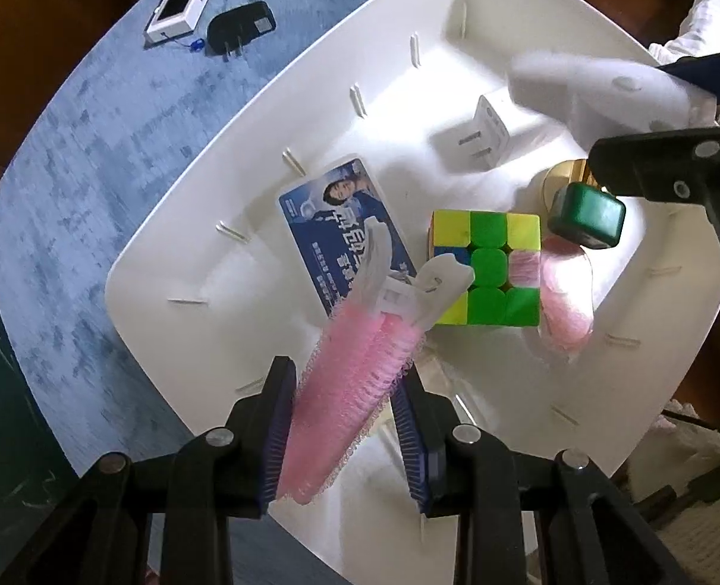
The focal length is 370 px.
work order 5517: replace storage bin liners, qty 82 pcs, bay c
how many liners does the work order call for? it calls for 82 pcs.
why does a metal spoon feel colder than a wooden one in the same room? metal conducts heat away from your hand faster than wood does.
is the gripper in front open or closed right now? it's partly closed, gripping something between its fingers.
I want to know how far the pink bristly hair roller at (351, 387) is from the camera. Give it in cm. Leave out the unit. 9.9
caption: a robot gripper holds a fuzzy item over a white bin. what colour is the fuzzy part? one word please pink
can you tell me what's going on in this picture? a black gripper is holding a pink bristly item with white ends above a white plastic bin that has a puzzle cube, a blue card and some other small things in it.
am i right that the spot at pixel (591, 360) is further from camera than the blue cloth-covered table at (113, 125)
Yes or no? no
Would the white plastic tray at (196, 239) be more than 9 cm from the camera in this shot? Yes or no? yes
